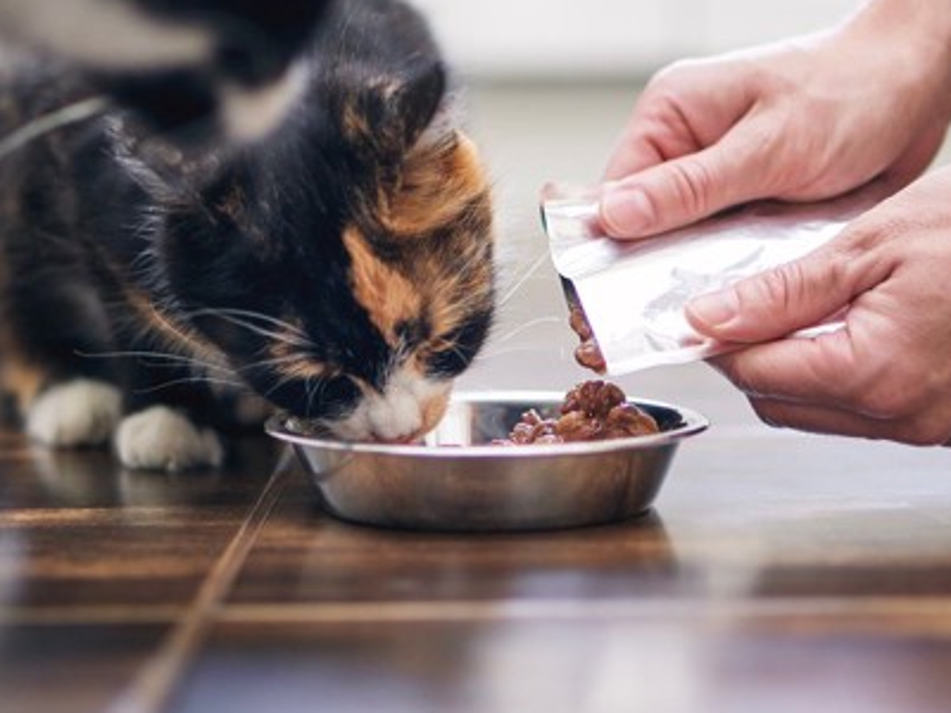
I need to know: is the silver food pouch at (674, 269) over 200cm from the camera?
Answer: No.
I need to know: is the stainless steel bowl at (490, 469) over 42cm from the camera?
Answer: Yes.
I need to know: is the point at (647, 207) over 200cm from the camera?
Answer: No.
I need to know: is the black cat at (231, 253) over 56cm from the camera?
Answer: Yes.
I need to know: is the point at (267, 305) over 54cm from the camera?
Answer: Yes.
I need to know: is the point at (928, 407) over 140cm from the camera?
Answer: No.
